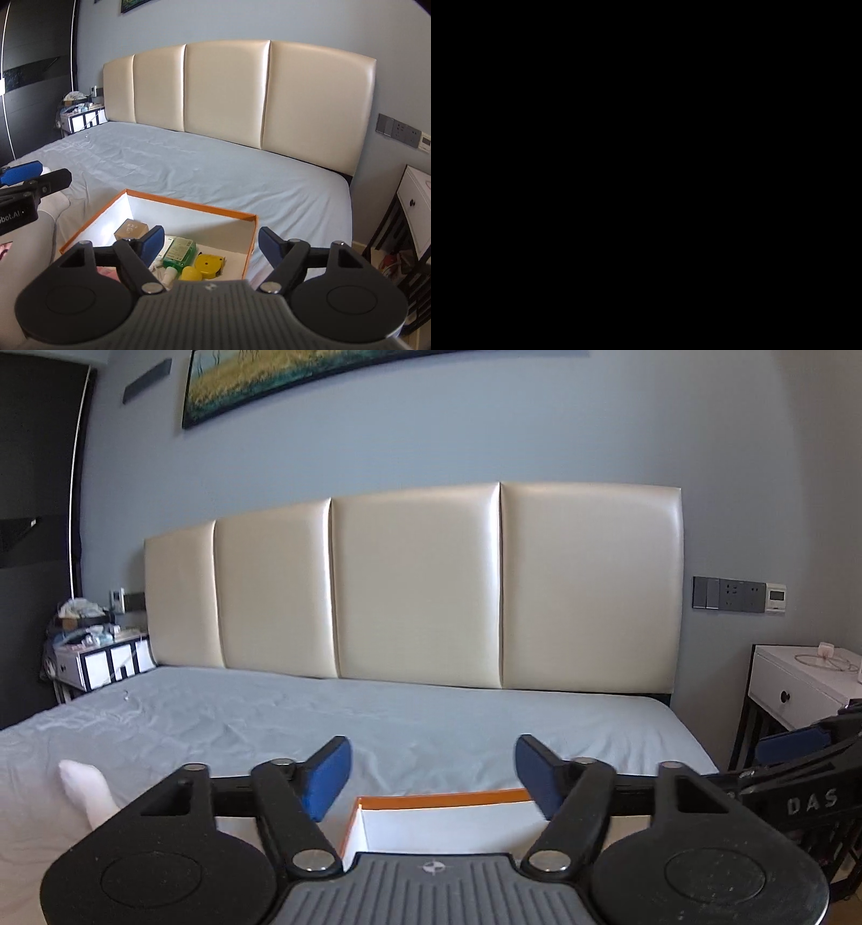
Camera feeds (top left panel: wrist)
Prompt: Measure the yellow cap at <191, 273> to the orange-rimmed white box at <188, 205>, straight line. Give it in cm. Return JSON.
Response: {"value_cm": 13}

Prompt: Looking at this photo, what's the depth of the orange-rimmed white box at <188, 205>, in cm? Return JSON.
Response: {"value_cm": 39}

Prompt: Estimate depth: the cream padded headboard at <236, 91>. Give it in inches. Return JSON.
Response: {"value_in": 34}

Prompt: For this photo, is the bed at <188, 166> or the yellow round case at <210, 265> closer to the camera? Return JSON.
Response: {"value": "yellow round case"}

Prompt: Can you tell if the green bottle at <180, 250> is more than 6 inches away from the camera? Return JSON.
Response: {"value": true}

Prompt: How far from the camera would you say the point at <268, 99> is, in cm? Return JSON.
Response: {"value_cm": 82}

